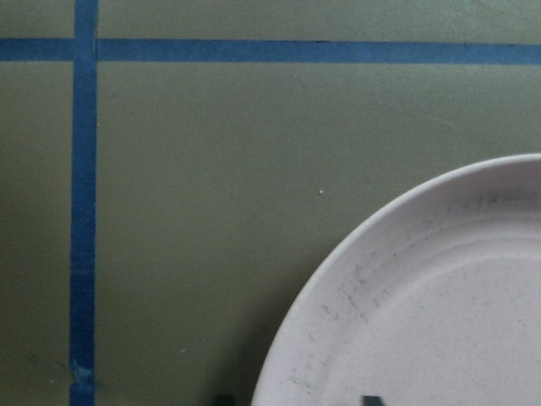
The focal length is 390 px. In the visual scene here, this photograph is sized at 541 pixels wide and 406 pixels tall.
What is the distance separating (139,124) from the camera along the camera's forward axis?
16.5cm

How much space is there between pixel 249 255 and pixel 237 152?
0.043 m

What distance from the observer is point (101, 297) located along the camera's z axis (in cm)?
15.9

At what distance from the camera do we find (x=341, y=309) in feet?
0.486

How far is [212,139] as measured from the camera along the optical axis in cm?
16.6

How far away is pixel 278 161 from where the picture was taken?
0.167 meters

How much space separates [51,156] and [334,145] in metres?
0.118

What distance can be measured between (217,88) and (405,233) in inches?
3.83

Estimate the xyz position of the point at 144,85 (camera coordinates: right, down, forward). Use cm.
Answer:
(-5.3, -5.0, 16.6)

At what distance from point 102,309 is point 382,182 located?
0.128 meters

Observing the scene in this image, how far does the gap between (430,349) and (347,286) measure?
4.6cm

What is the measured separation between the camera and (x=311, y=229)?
0.545 feet

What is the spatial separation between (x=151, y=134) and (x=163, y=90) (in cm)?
1.9

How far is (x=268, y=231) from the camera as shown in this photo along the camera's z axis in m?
0.165

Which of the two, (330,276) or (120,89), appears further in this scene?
(120,89)

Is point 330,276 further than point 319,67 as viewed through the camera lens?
No

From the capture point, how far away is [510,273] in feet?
0.528

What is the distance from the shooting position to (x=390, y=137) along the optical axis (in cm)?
17.1

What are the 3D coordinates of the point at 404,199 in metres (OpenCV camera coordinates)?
(0.049, -0.002, 0.145)

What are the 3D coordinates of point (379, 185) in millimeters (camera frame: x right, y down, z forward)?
(46, -8, 169)
